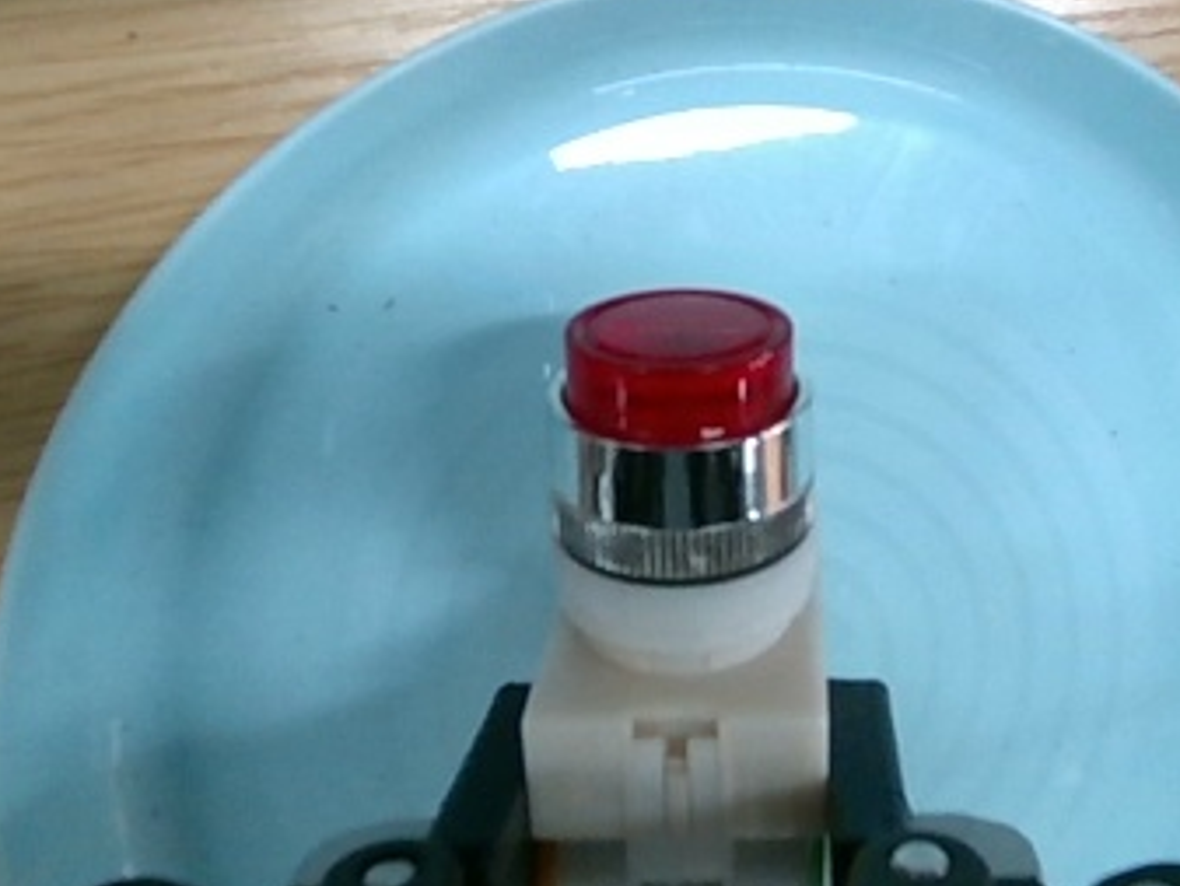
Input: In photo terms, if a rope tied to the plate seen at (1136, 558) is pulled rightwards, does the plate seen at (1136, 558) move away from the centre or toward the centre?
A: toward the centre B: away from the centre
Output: B
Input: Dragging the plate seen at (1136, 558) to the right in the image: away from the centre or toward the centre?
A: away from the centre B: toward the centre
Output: A
